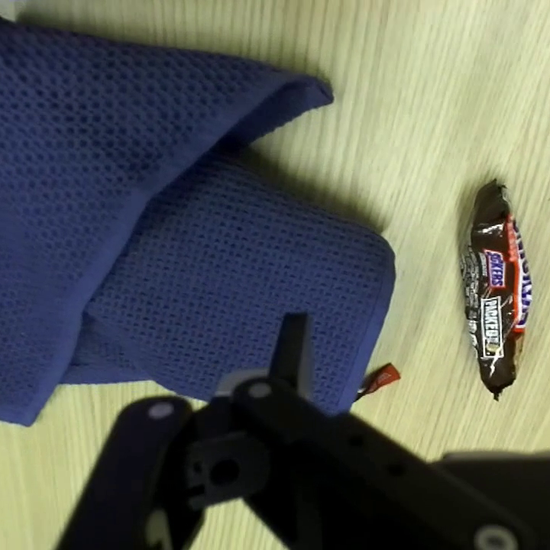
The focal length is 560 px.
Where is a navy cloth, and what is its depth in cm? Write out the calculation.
Location: (125, 260)
Edge pixels: (149, 378), (165, 48)
Apparent size = √((165 - 149)² + (378 - 48)²) = 330 px
Actual size ≈ 16.2 cm
Distance = focal length · actual size / apparent size = 560 · 16.2 / 330 = 27.5 cm
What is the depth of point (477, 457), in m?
0.10
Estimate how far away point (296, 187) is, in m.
0.29
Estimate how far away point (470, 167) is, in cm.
28.6
